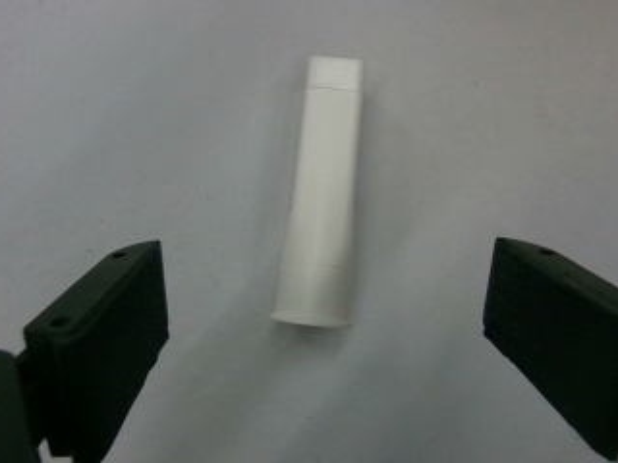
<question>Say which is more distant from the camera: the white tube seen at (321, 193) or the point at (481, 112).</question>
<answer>The point at (481, 112)</answer>
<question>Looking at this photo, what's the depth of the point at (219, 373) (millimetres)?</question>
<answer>157 millimetres</answer>
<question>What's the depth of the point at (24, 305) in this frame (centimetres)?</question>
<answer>16.1 centimetres</answer>
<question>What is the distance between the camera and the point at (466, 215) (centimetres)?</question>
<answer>16.3 centimetres</answer>
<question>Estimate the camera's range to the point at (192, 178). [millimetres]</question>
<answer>166 millimetres</answer>
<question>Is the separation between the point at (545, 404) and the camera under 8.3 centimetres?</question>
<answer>No</answer>
